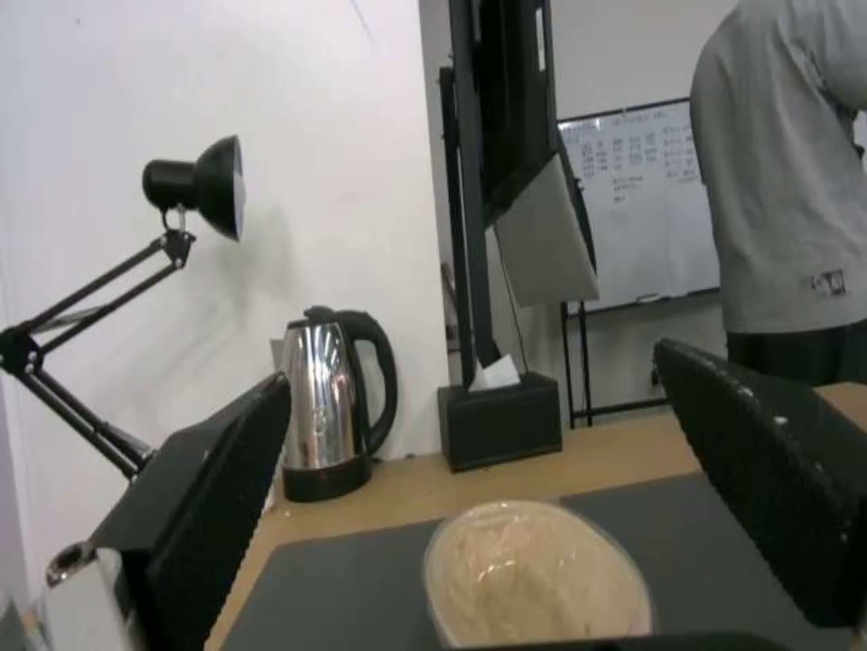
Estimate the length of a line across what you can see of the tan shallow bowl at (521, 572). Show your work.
Actual size ≈ 15.2 cm
Edge pixels: (424, 579), (635, 564)
Size in the image = √((635 - 424)² + (579 - 564)²) = 212 px
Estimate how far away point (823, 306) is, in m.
1.060
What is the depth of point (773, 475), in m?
0.079
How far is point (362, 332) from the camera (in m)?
0.765
